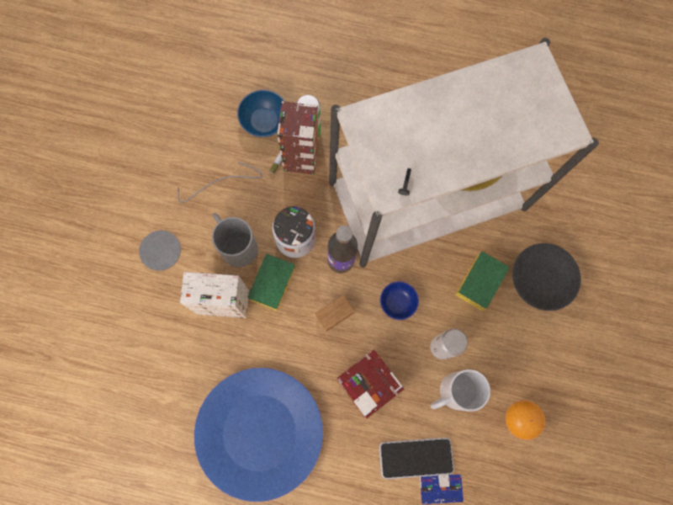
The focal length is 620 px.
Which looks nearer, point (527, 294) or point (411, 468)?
point (411, 468)

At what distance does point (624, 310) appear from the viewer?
1.35 meters

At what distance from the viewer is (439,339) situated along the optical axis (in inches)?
47.98

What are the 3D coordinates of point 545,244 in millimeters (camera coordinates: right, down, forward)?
(454, -17, 1342)

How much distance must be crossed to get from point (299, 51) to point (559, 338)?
0.89 m

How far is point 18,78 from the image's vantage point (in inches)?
56.96

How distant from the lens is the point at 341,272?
4.409 feet

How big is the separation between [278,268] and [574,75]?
2.766 ft

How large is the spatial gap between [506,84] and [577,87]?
0.51m

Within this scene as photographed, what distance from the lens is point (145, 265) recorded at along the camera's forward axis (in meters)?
1.35

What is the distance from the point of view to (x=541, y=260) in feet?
4.49

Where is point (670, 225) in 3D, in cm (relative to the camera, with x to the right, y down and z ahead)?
(75.6, -6.2, 139.8)

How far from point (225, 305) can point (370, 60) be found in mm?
703

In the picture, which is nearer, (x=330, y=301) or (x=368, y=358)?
(x=368, y=358)

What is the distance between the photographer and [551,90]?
1060mm

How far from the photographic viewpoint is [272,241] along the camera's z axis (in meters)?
1.37

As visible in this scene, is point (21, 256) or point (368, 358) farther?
point (21, 256)

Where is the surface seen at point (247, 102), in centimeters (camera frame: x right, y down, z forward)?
(-20.3, -34.4, 141.8)

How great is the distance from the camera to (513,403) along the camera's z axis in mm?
1270

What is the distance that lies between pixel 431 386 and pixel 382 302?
0.20 m

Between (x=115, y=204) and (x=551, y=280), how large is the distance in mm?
980
